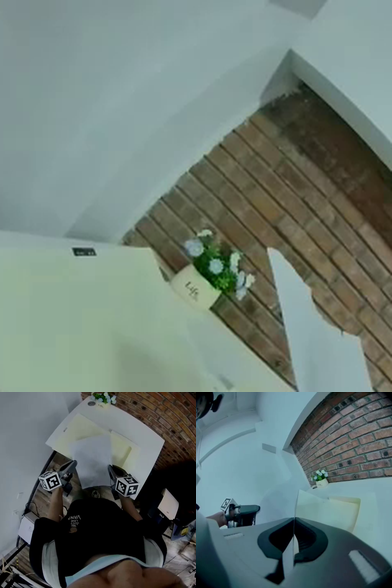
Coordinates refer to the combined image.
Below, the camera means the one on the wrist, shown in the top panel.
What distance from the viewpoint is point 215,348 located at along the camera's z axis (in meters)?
0.484

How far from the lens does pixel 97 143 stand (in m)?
0.602

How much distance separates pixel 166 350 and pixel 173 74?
56.0 centimetres

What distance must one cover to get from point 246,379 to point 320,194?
1.793ft

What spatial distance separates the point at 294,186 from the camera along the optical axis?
0.701 metres

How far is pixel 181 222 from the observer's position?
0.765m

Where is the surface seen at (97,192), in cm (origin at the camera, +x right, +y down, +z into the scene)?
(-23.7, -1.5, 65.2)

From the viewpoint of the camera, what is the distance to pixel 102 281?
0.299 m

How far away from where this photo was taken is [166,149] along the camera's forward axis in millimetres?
709

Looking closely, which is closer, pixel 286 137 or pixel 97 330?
pixel 97 330

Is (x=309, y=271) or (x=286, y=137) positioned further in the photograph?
(x=286, y=137)

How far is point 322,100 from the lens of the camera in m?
0.756

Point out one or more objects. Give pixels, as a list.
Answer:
- paper (314,348)
- tray (63,336)

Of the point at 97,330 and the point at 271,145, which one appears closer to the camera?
the point at 97,330

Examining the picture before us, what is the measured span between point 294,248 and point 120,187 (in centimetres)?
48.9

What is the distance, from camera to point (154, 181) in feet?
2.508

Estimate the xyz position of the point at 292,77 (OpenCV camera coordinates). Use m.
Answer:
(0.267, -0.385, 0.761)

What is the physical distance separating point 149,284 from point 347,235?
1.809ft
